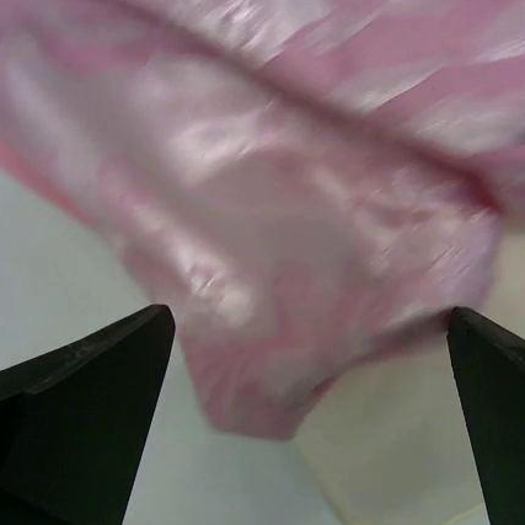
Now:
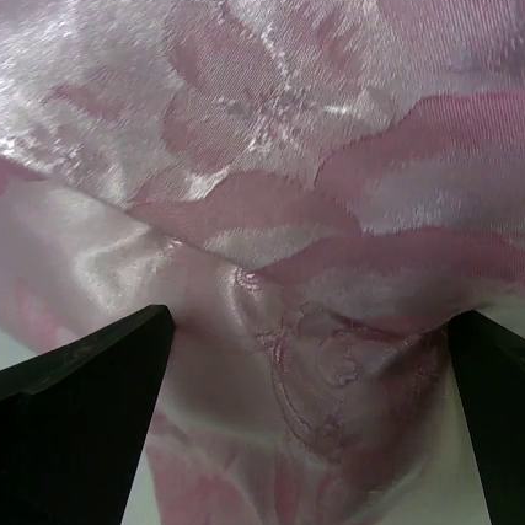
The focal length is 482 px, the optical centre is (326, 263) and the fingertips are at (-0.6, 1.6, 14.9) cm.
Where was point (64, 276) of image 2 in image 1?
[159, 151]
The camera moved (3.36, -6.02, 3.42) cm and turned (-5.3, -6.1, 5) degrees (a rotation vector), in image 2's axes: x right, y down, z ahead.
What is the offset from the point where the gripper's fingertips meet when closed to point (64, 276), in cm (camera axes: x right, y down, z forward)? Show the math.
Match in image 1: (159, 151)
Lens distortion: small
Without the rotation = (159, 151) rotated by (5.3, 6.1, -5) degrees = (200, 120)
Disparity in y = 120 - 276 = -156 px
Pixels from centre = 120 - 263 = -143 px
Depth = (focal length * move down - pixels from centre * move ahead) / disparity = (482 * (-6.02) - (-143) * 3.42) / (-156) = (-2901.64 - (-489.06)) / (-156) = -2412.58 / (-156) = 15.5 cm
Right of the camera = (x - centre x) * depth / focal length = (64 - 326) * 15.5 / 482 = -8.4 cm
Down from the camera = (y - centre y) * depth / focal length = (276 - 263) * 15.5 / 482 = 0.4 cm
From the fingertips = (right, down, depth) - fingertips = (-8.4, 0.4, 15.5) - (-0.6, 1.6, 14.9) = (-7.8, -1.2, 0.6) cm
Between the fingers? no
